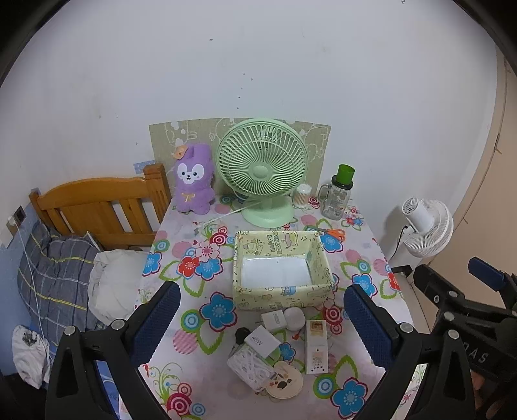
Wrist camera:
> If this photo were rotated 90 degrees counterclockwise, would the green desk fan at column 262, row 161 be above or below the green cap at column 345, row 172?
below
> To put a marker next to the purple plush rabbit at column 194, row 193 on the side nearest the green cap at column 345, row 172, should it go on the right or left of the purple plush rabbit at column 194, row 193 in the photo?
right
